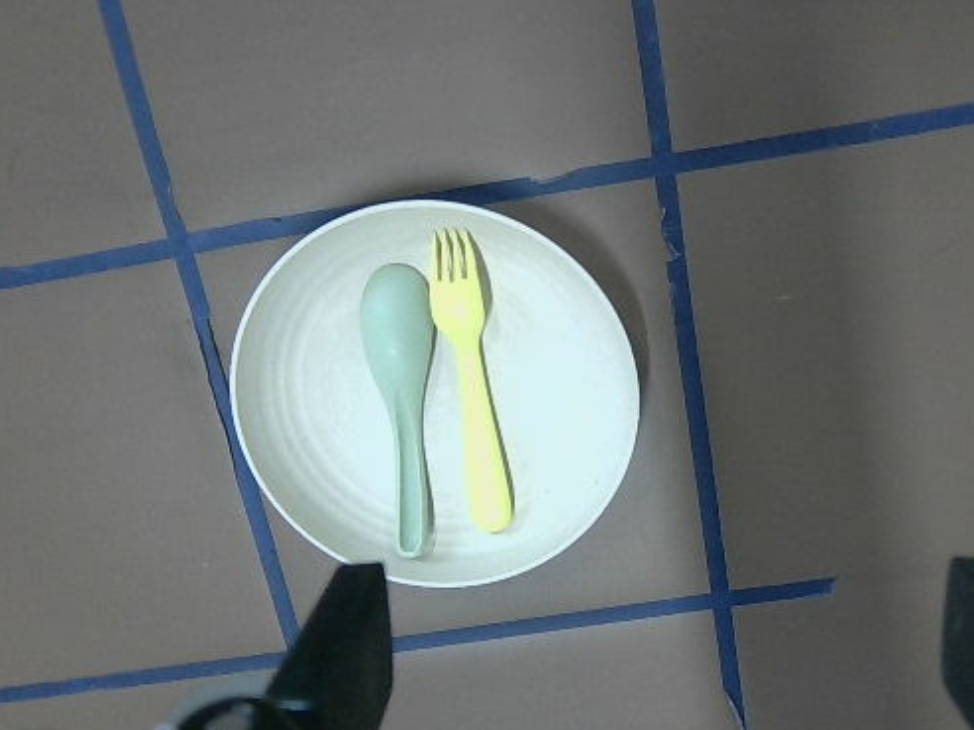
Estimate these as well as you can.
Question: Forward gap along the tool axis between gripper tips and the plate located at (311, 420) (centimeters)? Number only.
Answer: 30.8

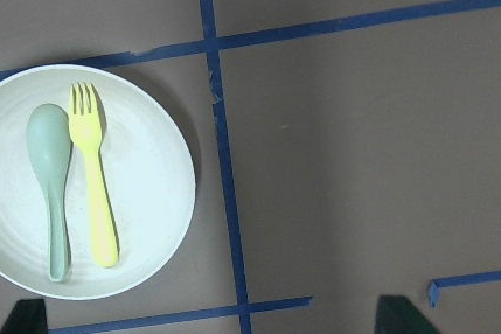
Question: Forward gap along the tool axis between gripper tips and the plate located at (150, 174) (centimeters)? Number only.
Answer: 30.5

